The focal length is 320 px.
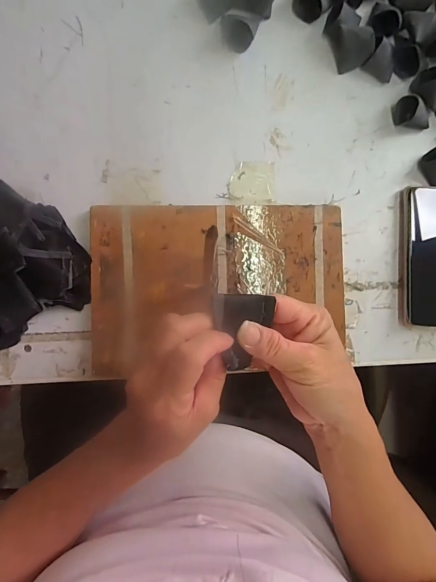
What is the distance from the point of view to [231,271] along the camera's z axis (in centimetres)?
34.6

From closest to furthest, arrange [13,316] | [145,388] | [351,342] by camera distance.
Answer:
[145,388] → [13,316] → [351,342]

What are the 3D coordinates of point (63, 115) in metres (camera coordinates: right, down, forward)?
(-0.172, -0.195, 0.356)

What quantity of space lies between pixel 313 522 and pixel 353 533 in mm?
37

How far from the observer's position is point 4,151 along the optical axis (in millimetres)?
344

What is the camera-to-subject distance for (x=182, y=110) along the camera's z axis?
35.9 cm

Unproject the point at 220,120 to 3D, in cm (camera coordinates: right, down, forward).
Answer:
(0.3, -19.2, 36.1)

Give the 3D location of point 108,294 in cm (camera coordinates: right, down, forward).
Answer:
(-11.5, 0.4, 33.6)

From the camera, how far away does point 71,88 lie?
356 millimetres

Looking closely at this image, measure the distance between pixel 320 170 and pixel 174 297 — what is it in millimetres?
223

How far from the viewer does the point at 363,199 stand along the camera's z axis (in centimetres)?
37.3

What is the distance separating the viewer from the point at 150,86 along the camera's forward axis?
35.9 centimetres

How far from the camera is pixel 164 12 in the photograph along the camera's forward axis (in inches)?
14.39

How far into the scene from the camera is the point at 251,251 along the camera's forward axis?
1.144 feet

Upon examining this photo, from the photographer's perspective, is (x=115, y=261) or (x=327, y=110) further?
(x=327, y=110)

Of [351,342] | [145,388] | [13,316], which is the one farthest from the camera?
[351,342]

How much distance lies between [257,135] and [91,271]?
0.24 meters

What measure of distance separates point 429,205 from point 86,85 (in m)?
0.41

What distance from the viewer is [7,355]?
0.34 meters

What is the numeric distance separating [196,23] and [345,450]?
0.46 m

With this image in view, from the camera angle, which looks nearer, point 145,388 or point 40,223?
point 145,388

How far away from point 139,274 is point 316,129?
0.26 m

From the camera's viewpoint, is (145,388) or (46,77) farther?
(46,77)
